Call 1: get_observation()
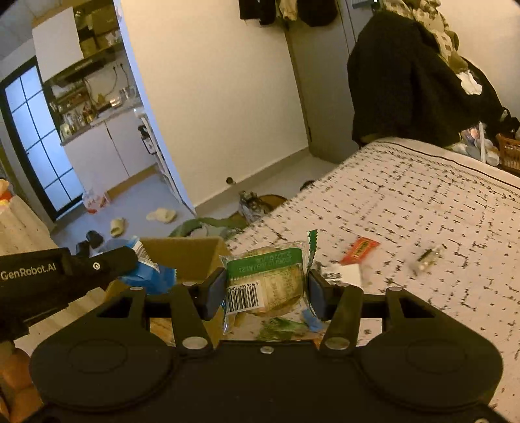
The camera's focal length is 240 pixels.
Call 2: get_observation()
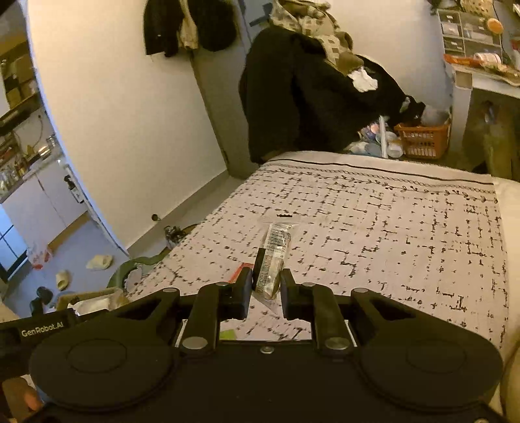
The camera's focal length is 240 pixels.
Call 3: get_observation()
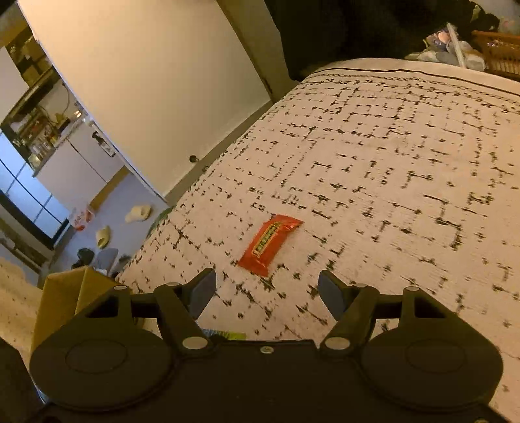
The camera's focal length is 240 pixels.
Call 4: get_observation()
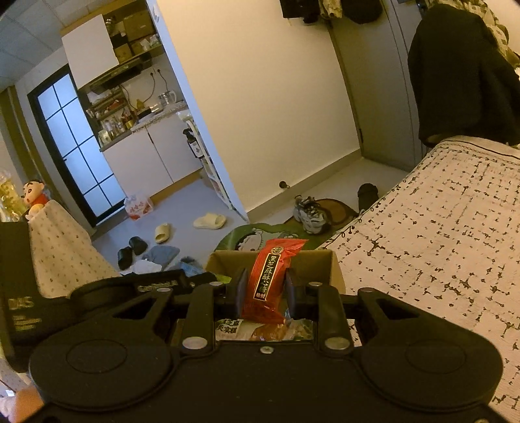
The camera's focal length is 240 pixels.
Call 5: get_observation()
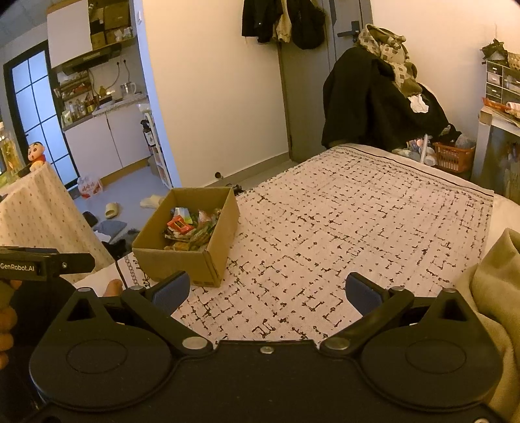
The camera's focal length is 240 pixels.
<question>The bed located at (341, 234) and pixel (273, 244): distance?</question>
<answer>134 millimetres</answer>
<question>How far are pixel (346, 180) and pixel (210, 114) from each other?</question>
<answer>1083 millimetres</answer>
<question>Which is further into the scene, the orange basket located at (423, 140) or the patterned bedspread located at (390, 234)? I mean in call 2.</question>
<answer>The orange basket</answer>
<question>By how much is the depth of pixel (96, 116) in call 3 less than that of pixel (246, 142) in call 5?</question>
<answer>784 millimetres</answer>
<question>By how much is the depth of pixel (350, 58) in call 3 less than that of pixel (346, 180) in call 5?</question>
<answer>225 millimetres</answer>
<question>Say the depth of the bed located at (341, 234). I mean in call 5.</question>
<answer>463 millimetres</answer>
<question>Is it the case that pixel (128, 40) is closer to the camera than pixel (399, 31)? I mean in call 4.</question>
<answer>No</answer>
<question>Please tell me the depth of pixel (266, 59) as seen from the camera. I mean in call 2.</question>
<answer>533 millimetres</answer>
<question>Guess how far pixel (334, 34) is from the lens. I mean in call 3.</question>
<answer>348 millimetres</answer>
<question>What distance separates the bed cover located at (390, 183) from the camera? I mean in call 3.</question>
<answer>202 millimetres</answer>
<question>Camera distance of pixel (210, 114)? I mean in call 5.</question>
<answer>1383 millimetres</answer>
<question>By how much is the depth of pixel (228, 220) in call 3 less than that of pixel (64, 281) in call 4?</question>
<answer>92 millimetres</answer>
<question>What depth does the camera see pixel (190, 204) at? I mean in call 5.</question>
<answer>533 millimetres</answer>
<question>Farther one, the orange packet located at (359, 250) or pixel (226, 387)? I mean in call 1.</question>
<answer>The orange packet located at (359, 250)</answer>
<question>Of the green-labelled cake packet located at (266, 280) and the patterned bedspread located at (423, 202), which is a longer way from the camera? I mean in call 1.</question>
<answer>The patterned bedspread</answer>
